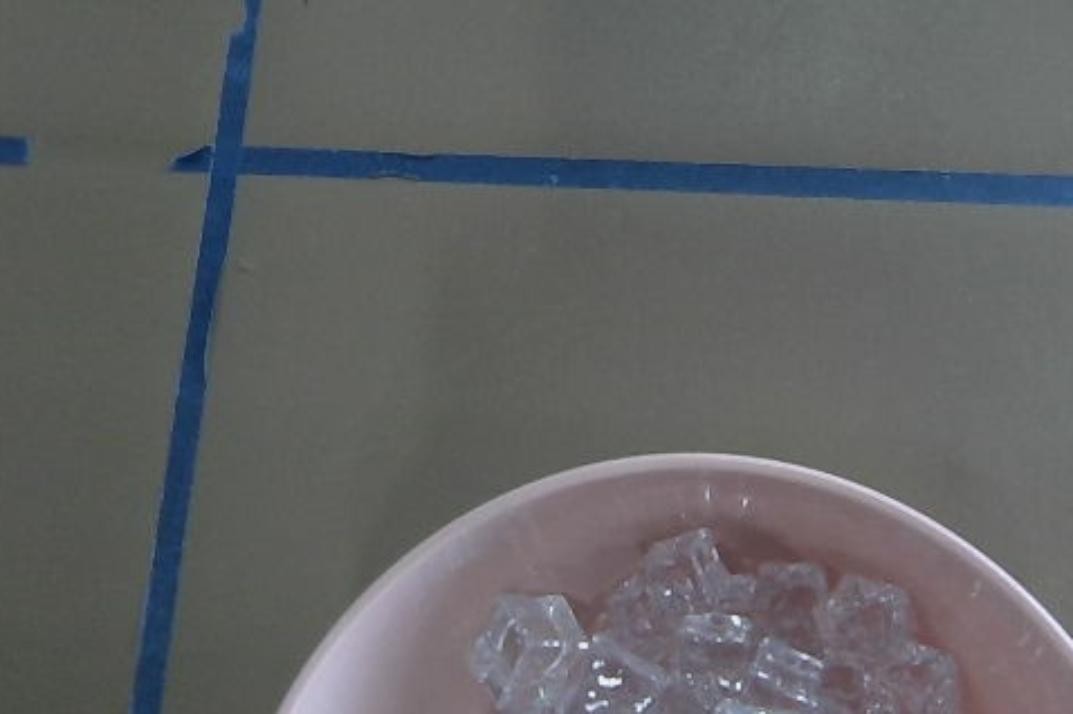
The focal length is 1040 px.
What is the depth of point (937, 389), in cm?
32.8
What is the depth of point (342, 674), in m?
0.239
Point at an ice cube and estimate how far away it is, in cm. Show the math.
Pixel: (524, 654)
Opposite edges: (498, 708), (555, 596)
Size in the image = √((555 - 498)² + (708 - 596)²) = 126 px
Physical size ≈ 3.3 cm
Depth = focal length × physical size / size in the image = 1040 × 3.3 / 126 = 27.2 cm
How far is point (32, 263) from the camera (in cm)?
35.6
